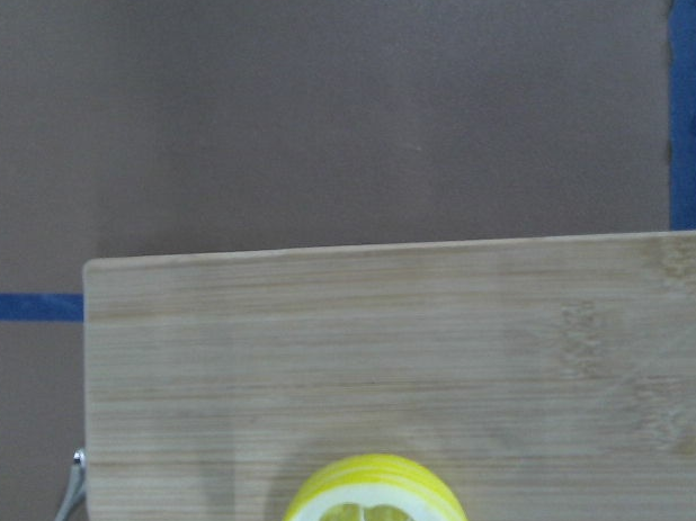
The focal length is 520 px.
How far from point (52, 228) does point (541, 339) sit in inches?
6.87

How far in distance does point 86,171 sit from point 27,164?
23 mm

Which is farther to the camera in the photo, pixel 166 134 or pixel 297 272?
pixel 166 134

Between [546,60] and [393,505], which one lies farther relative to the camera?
[546,60]

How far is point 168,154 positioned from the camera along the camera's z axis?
0.618 feet

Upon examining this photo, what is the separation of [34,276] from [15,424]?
0.179ft

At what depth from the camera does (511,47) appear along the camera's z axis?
17.9 cm

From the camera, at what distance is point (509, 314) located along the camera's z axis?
0.16m

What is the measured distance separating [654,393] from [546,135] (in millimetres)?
89

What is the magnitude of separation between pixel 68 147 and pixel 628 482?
8.67 inches

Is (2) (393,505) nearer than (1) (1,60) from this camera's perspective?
Yes

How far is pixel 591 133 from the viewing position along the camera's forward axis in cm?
17.6

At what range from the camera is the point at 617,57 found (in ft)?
0.58

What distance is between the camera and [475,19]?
0.18 m

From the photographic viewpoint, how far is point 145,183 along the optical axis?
0.19 m

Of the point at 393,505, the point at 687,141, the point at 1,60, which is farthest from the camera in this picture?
the point at 1,60

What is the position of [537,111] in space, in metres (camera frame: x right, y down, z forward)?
(0.065, -0.051, 0.178)

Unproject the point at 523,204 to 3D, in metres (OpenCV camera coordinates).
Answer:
(0.060, -0.019, 0.177)

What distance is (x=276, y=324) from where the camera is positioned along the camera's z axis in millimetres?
166

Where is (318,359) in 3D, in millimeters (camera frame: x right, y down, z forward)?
(-9, 31, 165)

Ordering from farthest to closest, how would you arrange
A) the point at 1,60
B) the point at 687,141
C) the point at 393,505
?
the point at 1,60 → the point at 687,141 → the point at 393,505

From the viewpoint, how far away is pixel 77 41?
193 mm

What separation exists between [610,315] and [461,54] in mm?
100
